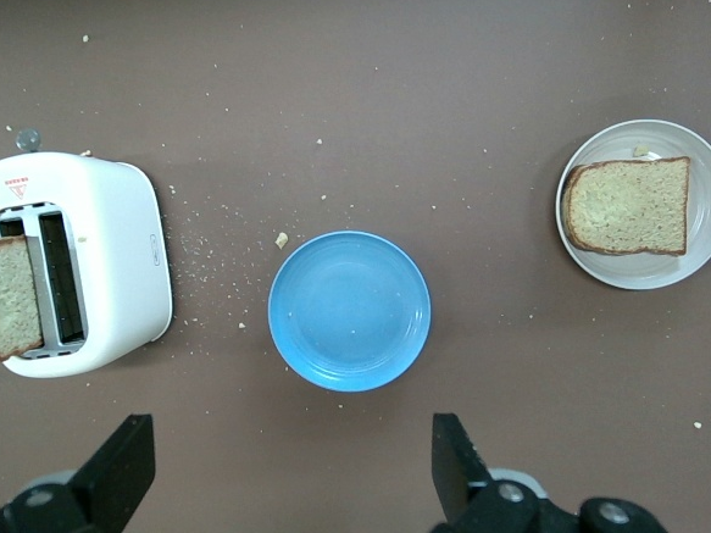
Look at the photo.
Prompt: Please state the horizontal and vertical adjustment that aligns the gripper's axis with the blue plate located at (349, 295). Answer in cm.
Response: right 4.0 centimeters, down 3.8 centimeters

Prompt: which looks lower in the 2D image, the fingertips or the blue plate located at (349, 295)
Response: the fingertips

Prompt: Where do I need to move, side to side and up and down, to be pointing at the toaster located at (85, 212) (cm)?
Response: left 21.8 centimeters, up 6.8 centimeters

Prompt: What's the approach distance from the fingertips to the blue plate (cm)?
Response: 42.4 centimeters

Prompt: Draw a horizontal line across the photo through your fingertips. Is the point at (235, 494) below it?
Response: yes

